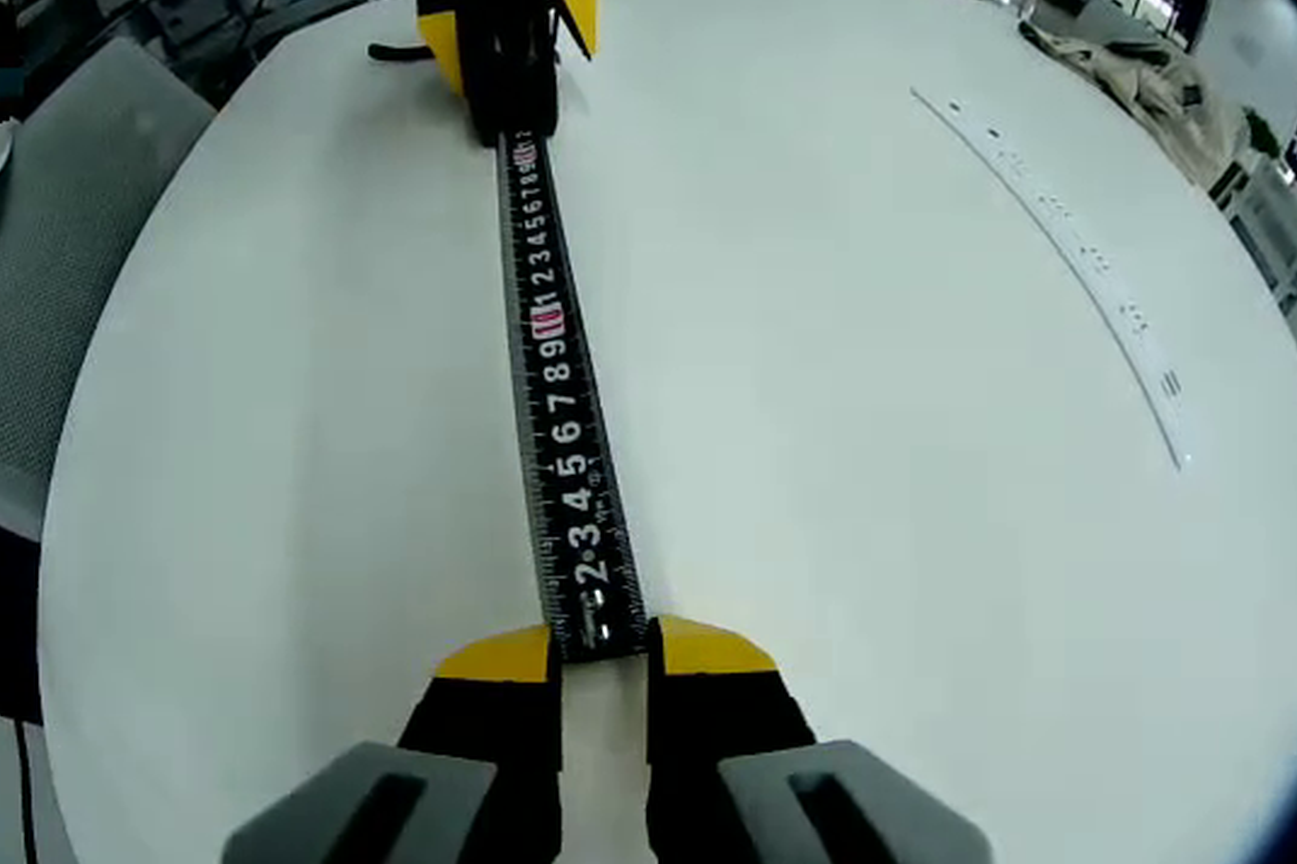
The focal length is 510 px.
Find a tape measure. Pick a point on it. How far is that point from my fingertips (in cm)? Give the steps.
Where the fingertips would meet: at (624, 619), depth ≈ 12.5 cm
Tape measure: at (586, 572), depth ≈ 12.0 cm
Ahead = object depth - fingertip depth = 12.0 - 12.5 = -0.5 cm
Right of the fingertips ≈ -1.0 cm
Down from the fingertips ≈ -1.6 cm
Distance = √(ahead² + right² + down²) = √((-0.5)² + (-1.0)² + (-1.6)²) = 2.0 cm
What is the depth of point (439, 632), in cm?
12.7
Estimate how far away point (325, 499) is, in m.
0.148
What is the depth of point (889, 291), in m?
0.180
